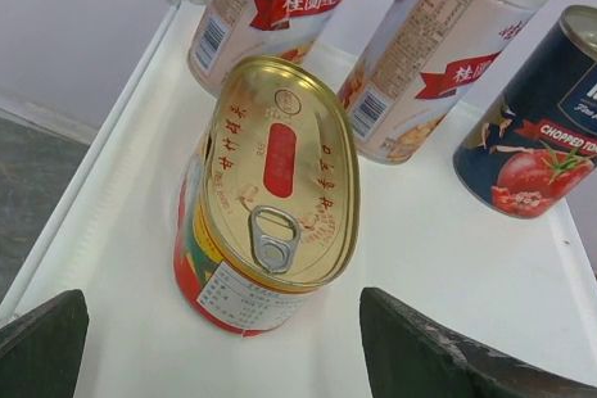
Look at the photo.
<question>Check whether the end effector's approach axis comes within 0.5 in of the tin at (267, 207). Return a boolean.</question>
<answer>False</answer>
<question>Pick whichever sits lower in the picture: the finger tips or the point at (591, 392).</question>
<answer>In the picture, the point at (591, 392) appears lower than the finger tips.</answer>
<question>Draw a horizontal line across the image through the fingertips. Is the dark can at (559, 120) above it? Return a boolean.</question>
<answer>True.</answer>
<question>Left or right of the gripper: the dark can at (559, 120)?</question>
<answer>Right.</answer>
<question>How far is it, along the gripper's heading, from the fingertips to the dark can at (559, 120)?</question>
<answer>14.3 cm along the approach axis.</answer>
